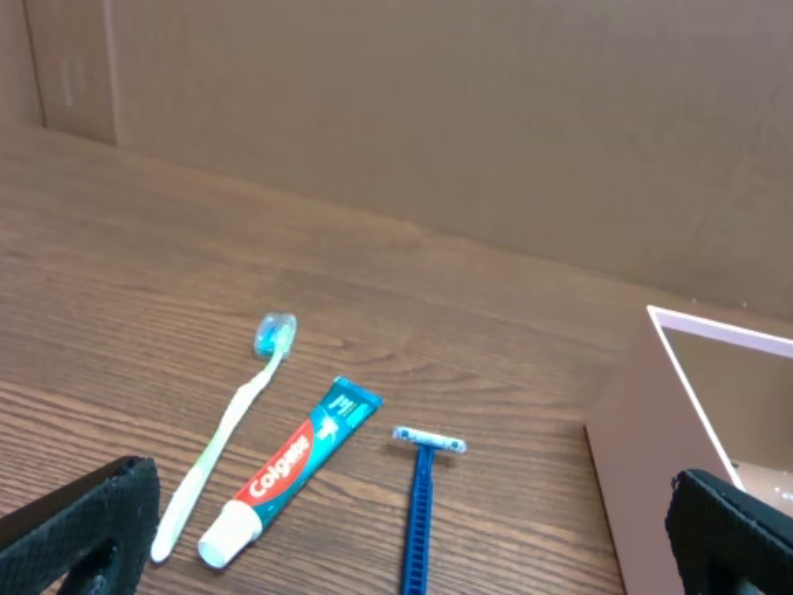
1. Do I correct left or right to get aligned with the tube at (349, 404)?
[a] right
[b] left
b
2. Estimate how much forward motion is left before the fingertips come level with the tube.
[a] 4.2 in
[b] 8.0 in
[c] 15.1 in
b
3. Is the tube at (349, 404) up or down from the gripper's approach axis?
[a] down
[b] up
a
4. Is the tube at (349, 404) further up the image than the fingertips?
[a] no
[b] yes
b
